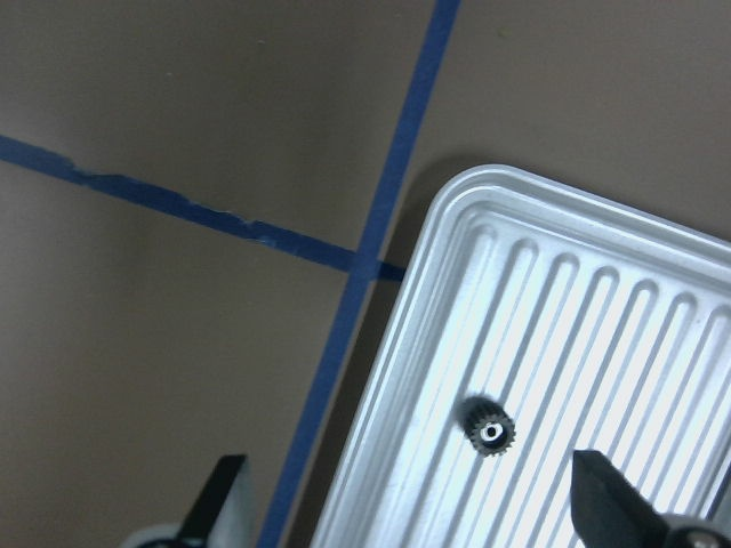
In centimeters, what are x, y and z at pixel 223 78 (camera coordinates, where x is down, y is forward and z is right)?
(-8.2, 22.1, -6.0)

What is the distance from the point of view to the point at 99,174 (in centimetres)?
22.4

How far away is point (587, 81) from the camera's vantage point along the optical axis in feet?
0.750

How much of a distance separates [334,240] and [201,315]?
0.068 m

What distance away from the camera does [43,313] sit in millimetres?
232

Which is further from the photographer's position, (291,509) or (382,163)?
(291,509)

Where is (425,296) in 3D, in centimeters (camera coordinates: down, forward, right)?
(1.0, 23.8, 2.6)

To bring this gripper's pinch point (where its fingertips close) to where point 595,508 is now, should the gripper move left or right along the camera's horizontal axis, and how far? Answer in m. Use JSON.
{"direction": "right", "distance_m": 0.044}

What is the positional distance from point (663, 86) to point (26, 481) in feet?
1.103

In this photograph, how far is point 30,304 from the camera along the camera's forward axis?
231 mm

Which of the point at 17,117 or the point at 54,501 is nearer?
the point at 17,117

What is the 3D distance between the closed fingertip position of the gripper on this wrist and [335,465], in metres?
0.099

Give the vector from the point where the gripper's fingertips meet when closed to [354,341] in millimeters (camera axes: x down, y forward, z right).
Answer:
(-27, 81, -18)

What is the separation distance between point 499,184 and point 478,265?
0.037 m

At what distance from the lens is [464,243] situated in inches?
9.26

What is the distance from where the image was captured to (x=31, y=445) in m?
0.240

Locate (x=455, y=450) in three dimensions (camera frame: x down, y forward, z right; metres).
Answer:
(0.083, 0.249, 0.041)

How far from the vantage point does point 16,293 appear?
0.230m

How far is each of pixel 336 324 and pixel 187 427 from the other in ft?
0.272

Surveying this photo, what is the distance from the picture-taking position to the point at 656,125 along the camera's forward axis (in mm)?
233

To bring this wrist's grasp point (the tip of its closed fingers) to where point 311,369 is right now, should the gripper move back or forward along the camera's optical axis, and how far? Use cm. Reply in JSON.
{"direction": "forward", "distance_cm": 8.2}

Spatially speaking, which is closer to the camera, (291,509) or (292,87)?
(292,87)

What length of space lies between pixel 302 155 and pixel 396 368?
0.103 meters

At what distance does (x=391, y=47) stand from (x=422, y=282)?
0.331 ft

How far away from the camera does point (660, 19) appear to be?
0.743 feet
